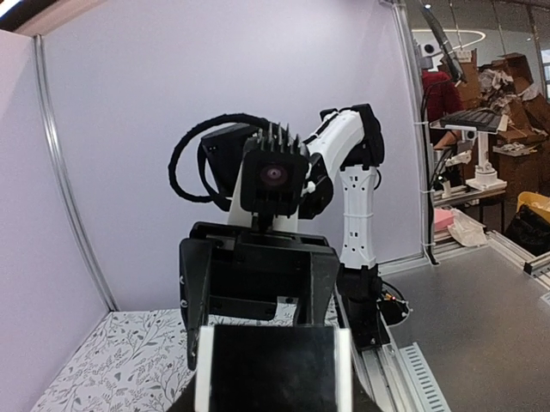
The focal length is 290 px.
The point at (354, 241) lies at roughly 20.9in from the camera.
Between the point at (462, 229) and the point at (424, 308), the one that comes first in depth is the point at (424, 308).
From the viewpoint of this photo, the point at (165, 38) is 25.4in away.
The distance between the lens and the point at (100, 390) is 19.0in.
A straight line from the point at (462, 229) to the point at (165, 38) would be 38.6in long.
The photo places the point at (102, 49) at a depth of 25.6in.
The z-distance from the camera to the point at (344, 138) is 16.5in.
